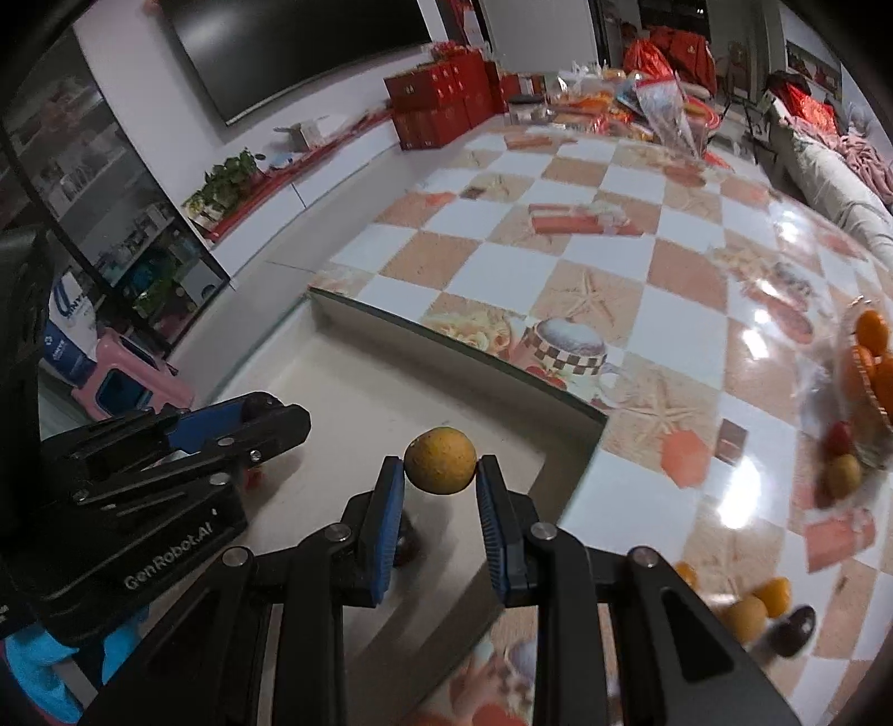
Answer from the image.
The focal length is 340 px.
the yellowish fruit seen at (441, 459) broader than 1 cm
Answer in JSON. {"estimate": true}
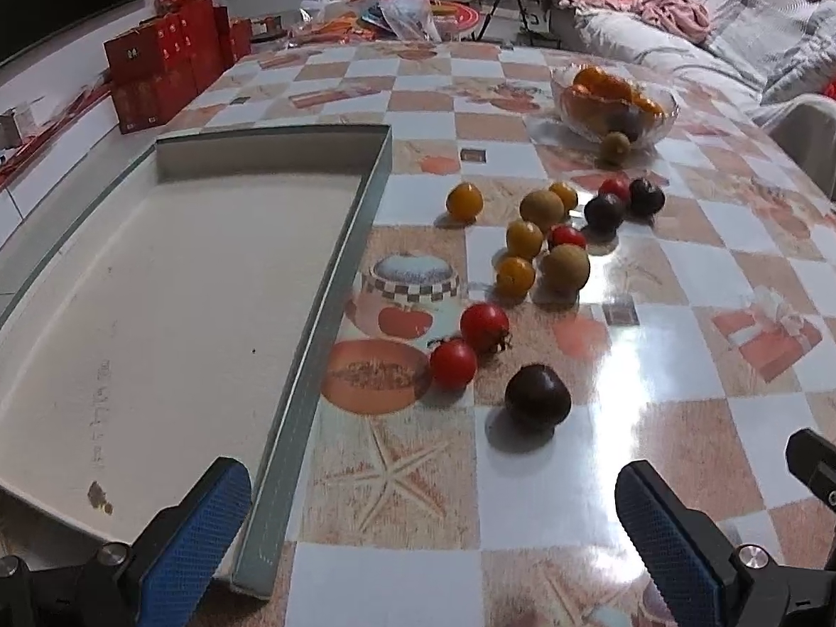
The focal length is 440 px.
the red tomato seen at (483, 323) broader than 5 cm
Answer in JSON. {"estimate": false}
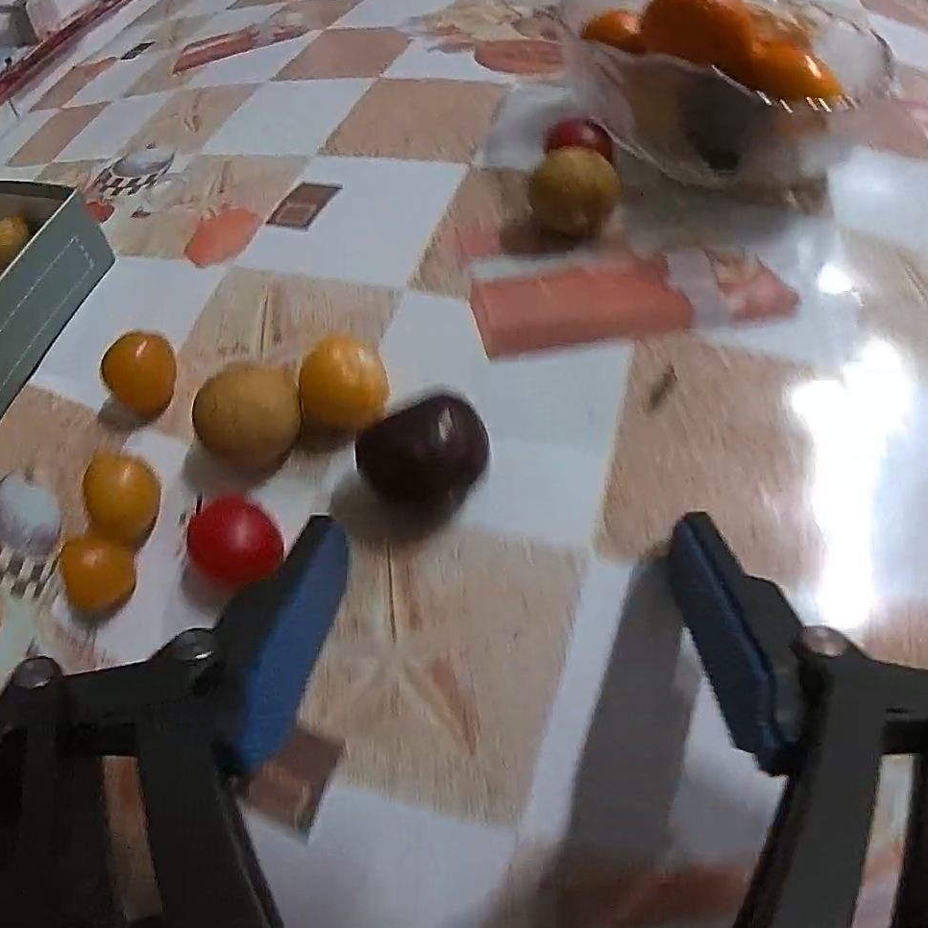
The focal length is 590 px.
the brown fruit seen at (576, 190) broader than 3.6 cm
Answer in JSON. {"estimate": false}
